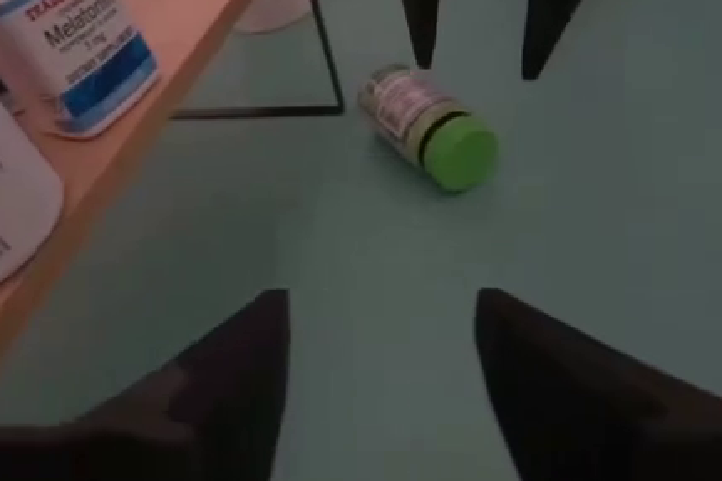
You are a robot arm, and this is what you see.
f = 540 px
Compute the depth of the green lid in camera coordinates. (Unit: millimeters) 329 millimeters
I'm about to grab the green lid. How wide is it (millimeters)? 43 millimeters
